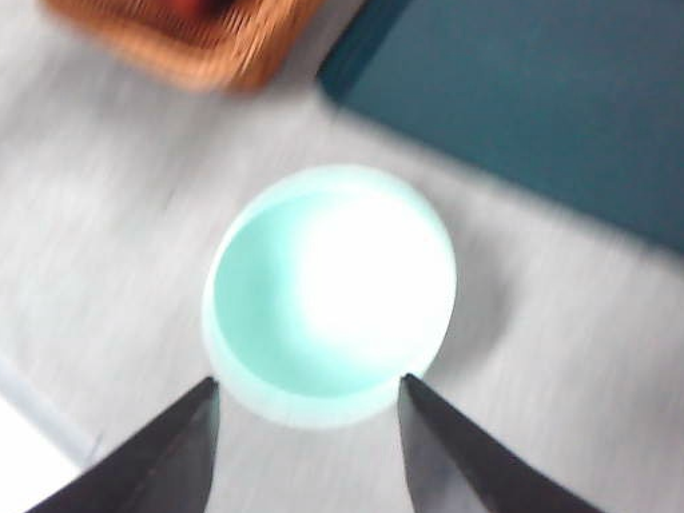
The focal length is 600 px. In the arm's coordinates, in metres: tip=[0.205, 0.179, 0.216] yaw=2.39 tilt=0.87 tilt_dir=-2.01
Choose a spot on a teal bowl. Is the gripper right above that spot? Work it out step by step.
Teal bowl: pixel (329, 295)
Spot straight below the gripper: (444, 479)
Error right in the picture ≈ -0.049 m
Error up in the picture ≈ 0.091 m
Picture right, in the arm's axes = (cos(yaw), sin(yaw)) = (cos(2.39), sin(2.39)) = (-0.731, 0.683)
Picture up, in the arm's axes = (-sin(yaw), cos(yaw)) = (-0.683, -0.731)
Move = error right · picture right + error up · picture up = -0.049 · (-0.731, 0.683) + 0.091 · (-0.683, -0.731) = (-0.026, -0.100) m
New position = tip + move = (0.205, 0.179) + (-0.026, -0.100) = (0.179, 0.079) m
Length of the move = √((-0.026)² + (-0.100)²) = 0.103 m
Lined up (within 0.02 m)? 0.103 ≥ 0.02, so no
